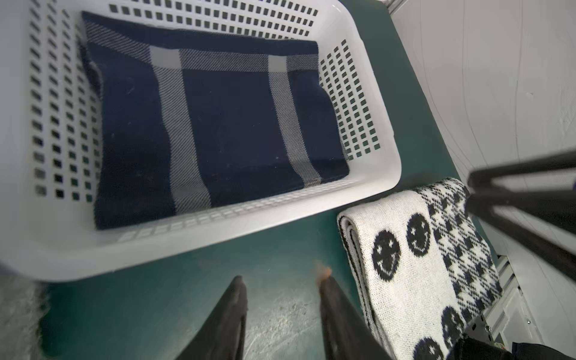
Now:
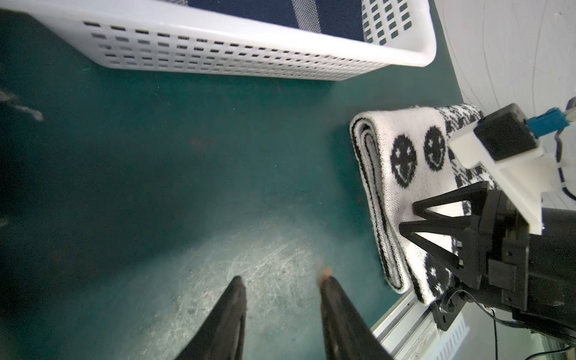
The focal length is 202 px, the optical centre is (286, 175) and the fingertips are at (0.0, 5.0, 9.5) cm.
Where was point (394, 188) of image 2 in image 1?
[377, 284]
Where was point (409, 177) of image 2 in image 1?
[393, 268]
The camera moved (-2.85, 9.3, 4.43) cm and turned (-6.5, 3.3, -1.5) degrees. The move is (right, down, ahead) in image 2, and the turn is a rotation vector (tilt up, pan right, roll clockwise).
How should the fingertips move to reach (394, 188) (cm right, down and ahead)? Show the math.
Same point in image 1: (377, 284)
Lens distortion: small, but non-square pixels can throw off triangulation
Estimated depth ≈ 24.8 cm
Right of the camera = (x − centre x) × depth / focal length = (394 − 286) × 24.8 / 202 = 13.3 cm
Down from the camera = (y − centre y) × depth / focal length = (188 − 175) × 24.8 / 202 = 1.6 cm
Offset = (right, down, depth) − fingertips = (13.3, 1.6, 24.8) − (0.0, 5.0, 9.5) = (13.3, -3.4, 15.3) cm
Between the fingers? no
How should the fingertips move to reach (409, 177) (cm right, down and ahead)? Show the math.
Same point in image 1: (393, 268)
Lens distortion: small, but non-square pixels can throw off triangulation
Estimated depth ≈ 26.5 cm
Right of the camera = (x − centre x) × depth / focal length = (409 − 286) × 26.5 / 202 = 16.1 cm
Down from the camera = (y − centre y) × depth / focal length = (177 − 175) × 26.5 / 202 = 0.3 cm
Offset = (right, down, depth) − fingertips = (16.1, 0.3, 26.5) − (0.0, 5.0, 9.5) = (16.1, -4.7, 17.0) cm
Between the fingers? no
